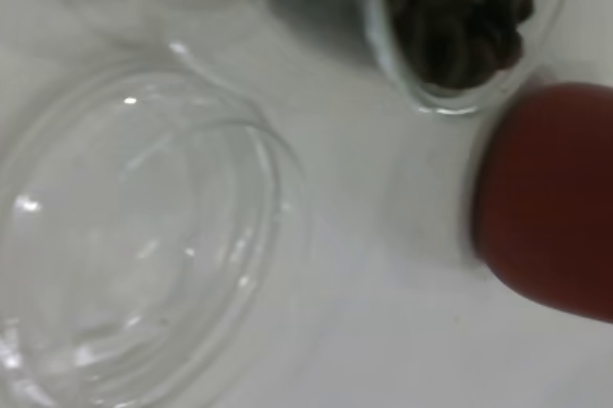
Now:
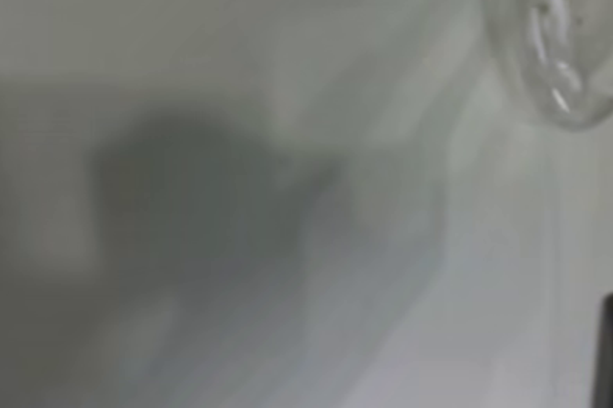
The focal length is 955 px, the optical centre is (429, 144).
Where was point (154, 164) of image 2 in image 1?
out of view
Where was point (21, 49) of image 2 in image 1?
out of view
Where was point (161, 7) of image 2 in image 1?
out of view
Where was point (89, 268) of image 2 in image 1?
out of view
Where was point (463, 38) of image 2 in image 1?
out of view
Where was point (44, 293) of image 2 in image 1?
out of view
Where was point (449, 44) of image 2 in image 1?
out of view
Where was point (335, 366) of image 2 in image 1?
out of view
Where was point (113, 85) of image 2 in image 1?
out of view
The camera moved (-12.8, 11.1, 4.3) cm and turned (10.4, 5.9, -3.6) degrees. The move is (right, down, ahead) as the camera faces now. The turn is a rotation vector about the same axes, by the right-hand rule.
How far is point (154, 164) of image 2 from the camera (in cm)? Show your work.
Same point in image 1: out of view, so can't triangulate
Depth ≈ 9.2 cm
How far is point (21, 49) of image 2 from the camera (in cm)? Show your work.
Same point in image 1: out of view, so can't triangulate
Depth ≈ 7.6 cm
